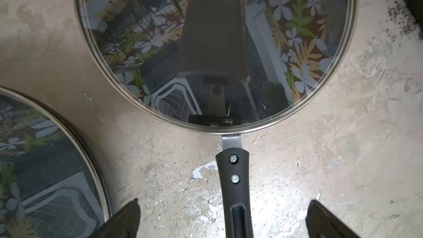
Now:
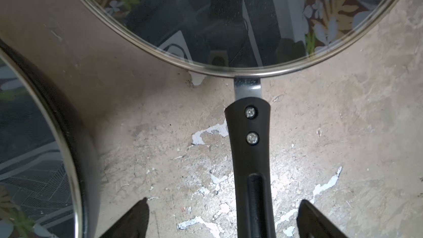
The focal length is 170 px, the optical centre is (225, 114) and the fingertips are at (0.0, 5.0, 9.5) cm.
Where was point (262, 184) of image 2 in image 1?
[244, 214]
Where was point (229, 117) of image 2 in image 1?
[218, 162]
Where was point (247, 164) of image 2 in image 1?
[232, 199]
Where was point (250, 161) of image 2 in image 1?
[235, 197]
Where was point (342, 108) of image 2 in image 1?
[315, 143]
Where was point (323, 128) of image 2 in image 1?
[301, 161]
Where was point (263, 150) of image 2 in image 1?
[243, 187]
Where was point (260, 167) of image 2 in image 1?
[242, 200]
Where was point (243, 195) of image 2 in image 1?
[230, 223]
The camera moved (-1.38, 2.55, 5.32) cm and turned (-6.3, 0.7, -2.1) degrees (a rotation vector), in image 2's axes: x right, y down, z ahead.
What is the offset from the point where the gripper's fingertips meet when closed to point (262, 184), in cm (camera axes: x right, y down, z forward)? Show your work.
In image 1: (244, 214)
Lens distortion: small
Without the rotation = (244, 214) rotated by (6.3, -0.7, 2.1) degrees = (238, 191)
Parallax in x = 238 - 262 = -24 px
Pixels from centre = 238 - 225 = 13 px
Depth = (focal length × move right - pixels from centre × move ahead) / parallax = (170 × (-1.38) - 13 × 5.32) / (-24) = (-234.6 - 69.16) / (-24) = -303.76 / (-24) = 12.7 cm
Right of the camera ≈ 2.8 cm
Down from the camera ≈ 4.9 cm
Offset = (right, down, depth) - fingertips = (2.8, 4.9, 12.7) - (0.0, 5.0, 9.5) = (2.8, -0.1, 3.2) cm
Between the fingers? no
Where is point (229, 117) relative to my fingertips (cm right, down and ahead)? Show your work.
In image 1: (218, 162)
Lens distortion: small, but non-square pixels can throw off triangulation
Depth by eye ≈ 13.1 cm
Right of the camera = (x - centre x) × depth / focal length = (229 - 225) × 13.1 / 170 = 0.3 cm
Down from the camera = (y - centre y) × depth / focal length = (117 - 114) × 13.1 / 170 = 0.2 cm
Offset = (right, down, depth) - fingertips = (0.3, 0.2, 13.1) - (0.0, 5.0, 9.5) = (0.3, -4.8, 3.6) cm
Between the fingers? no
